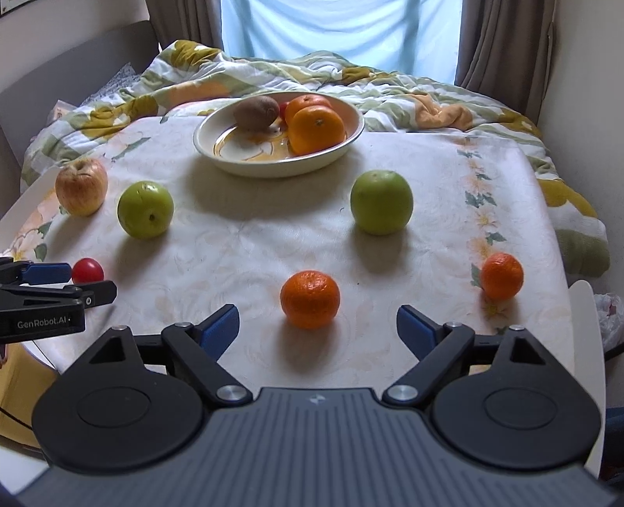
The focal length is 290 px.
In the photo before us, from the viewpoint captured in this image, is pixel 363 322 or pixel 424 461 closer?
pixel 424 461

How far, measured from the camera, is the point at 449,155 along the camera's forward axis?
0.321 metres

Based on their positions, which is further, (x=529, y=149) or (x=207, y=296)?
(x=529, y=149)

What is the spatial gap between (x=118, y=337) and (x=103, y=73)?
64.42 inches

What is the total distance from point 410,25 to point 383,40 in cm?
16.8

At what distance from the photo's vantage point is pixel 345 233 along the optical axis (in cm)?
23.8

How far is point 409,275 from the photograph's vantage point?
0.208 meters

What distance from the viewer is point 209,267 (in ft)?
0.711

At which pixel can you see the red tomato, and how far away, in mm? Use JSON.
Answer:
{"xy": [88, 270], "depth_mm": 187}

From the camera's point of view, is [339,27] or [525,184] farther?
[339,27]

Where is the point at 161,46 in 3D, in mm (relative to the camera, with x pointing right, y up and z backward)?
(-931, 1175, -1288)

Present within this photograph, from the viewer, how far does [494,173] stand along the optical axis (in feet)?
0.973

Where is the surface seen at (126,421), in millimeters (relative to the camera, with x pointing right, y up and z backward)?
(-37, -36, -40)

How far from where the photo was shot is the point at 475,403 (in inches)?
1.88

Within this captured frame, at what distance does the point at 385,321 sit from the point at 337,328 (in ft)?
0.107

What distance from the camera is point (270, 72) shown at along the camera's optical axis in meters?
0.907

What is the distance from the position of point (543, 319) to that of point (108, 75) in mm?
1771

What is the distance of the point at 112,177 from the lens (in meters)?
0.316
